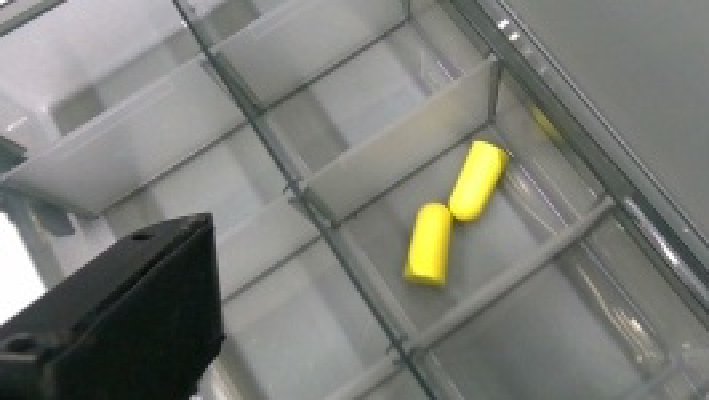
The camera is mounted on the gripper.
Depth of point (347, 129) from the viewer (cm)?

19.6 cm

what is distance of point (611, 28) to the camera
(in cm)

18.6 cm

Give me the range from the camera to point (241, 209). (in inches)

7.7 in

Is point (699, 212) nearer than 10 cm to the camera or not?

no

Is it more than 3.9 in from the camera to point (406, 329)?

yes

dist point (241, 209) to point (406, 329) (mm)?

67 mm

